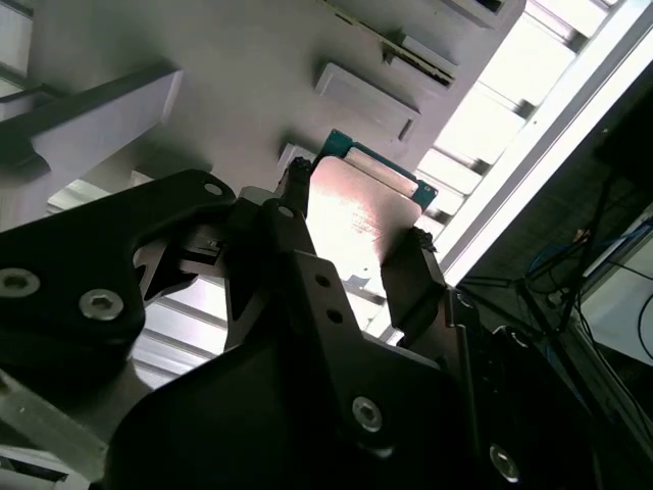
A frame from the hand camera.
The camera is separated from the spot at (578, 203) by 1168 millimetres.
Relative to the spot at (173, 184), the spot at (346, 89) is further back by 108 millimetres.
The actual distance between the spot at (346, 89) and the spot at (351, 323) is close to 162 millimetres.
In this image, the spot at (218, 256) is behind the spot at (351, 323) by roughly 27 millimetres.
